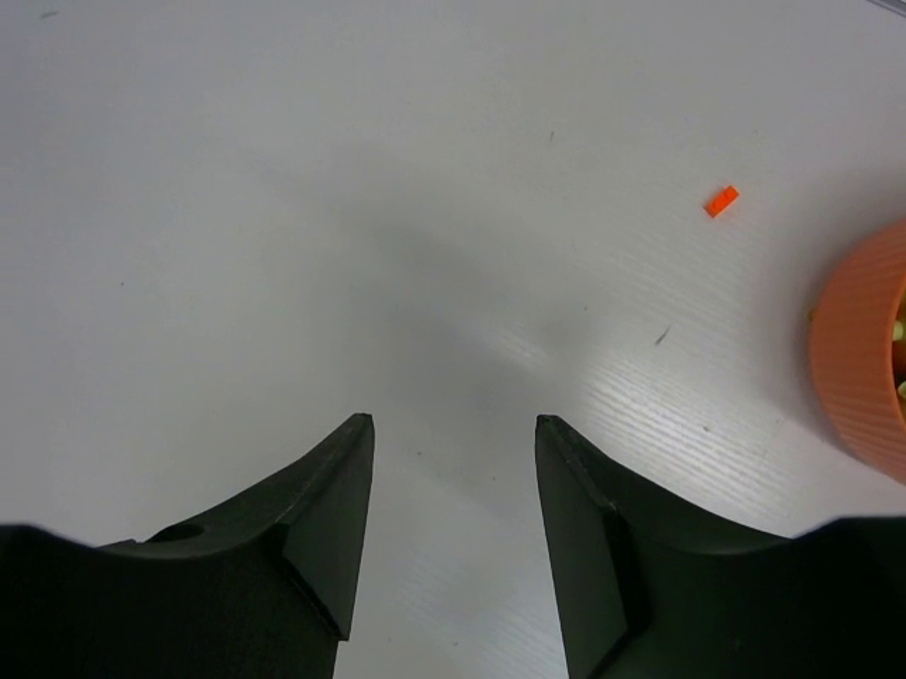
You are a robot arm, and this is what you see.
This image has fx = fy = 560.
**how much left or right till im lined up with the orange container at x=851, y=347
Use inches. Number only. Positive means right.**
6.8

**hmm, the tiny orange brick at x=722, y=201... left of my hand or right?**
right

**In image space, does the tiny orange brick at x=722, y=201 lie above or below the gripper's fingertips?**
above

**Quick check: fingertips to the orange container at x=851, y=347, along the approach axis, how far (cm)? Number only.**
7.5

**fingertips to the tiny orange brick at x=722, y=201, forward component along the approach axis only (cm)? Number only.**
17.9

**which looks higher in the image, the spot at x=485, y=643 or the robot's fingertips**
the robot's fingertips

